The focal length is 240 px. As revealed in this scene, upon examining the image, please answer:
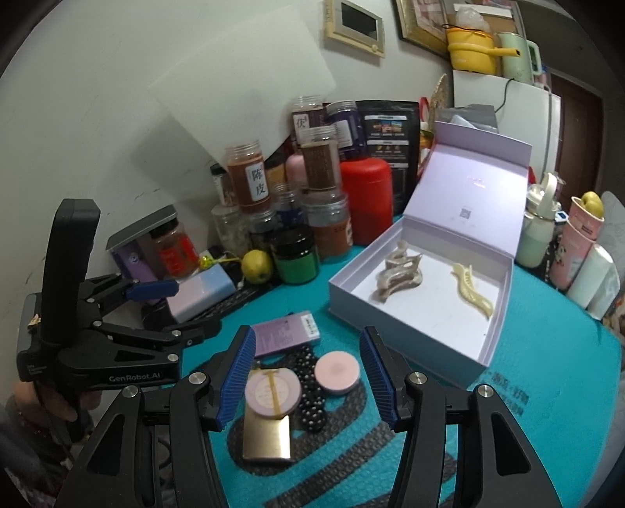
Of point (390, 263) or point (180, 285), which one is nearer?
point (390, 263)

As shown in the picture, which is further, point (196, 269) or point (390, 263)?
point (196, 269)

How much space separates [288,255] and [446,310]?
25.1cm

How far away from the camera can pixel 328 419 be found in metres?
0.223

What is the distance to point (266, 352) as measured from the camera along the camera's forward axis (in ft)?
0.929

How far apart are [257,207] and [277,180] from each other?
0.287ft

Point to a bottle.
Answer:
(535, 224)

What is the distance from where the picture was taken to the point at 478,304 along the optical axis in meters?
0.294

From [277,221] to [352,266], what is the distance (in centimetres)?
16.0

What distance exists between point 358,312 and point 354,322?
23 millimetres

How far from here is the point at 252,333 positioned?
116mm

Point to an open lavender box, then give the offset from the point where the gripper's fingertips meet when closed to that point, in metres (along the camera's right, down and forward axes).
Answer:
(406, 332), offset (0.108, 0.036, 0.116)

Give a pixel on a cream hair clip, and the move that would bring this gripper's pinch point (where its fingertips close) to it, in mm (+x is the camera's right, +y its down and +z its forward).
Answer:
[470,290], offset (245, -2, 174)

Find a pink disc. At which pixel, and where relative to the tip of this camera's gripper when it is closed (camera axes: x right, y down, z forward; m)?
[336, 371], offset (0.031, 0.078, 0.117)

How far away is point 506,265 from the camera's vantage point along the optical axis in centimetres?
29.7

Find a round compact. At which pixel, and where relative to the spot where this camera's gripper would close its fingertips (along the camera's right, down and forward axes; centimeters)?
(272,390), offset (-3.5, 8.2, 7.8)

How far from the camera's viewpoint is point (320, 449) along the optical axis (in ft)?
0.640

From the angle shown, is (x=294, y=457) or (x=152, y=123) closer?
(x=294, y=457)

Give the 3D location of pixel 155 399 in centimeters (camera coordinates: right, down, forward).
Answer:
(-5.5, 4.8, 6.5)

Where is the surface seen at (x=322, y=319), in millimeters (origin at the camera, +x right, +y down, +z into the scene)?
(21, 74, 331)

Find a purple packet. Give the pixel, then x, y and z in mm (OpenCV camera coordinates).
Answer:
[285,336], at (-29, 88, 299)

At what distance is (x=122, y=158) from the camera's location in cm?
29.3

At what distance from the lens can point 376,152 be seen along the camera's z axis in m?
0.440
